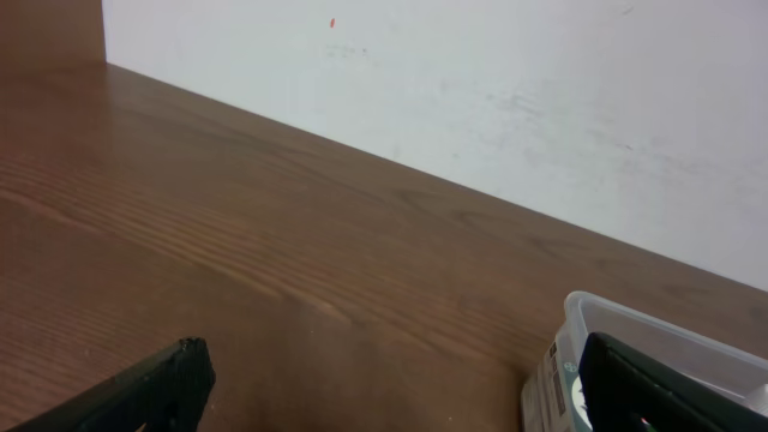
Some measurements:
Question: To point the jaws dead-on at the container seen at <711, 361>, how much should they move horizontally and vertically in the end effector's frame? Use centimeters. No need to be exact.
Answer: 24 right, 15 down

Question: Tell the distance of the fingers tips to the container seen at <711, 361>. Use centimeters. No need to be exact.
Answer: 31

